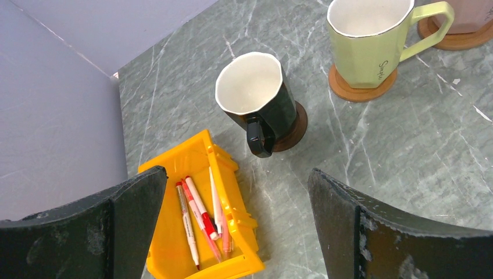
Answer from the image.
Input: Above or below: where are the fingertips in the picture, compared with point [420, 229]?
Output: above
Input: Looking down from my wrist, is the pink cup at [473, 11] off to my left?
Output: no
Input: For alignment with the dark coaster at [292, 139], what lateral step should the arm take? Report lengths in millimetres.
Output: 70 mm to the right
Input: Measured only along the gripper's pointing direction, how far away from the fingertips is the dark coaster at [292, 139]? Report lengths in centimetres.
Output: 14.5 cm
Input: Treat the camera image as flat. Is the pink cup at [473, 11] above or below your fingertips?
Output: above
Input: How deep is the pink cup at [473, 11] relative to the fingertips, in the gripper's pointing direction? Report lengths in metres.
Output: 0.227 m
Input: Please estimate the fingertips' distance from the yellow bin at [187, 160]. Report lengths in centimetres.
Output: 23.2 cm
